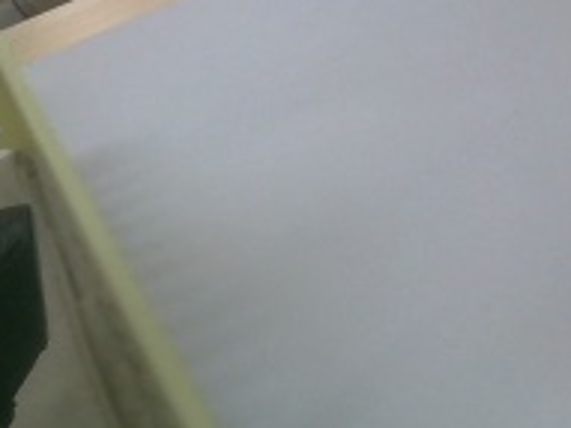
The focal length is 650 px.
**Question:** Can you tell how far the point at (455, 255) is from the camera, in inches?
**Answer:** Its depth is about 10.1 in.

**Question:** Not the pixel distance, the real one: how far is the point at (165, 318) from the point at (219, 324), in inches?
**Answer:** Estimated: 0.9 in.

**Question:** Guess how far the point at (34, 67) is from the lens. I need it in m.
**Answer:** Looks like 0.392 m.

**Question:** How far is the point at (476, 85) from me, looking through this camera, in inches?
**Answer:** I'd estimate 12.8 in.

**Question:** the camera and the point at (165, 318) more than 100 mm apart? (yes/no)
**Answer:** Yes

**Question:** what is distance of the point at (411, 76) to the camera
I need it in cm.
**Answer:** The camera is 33.8 cm from the point at (411, 76).

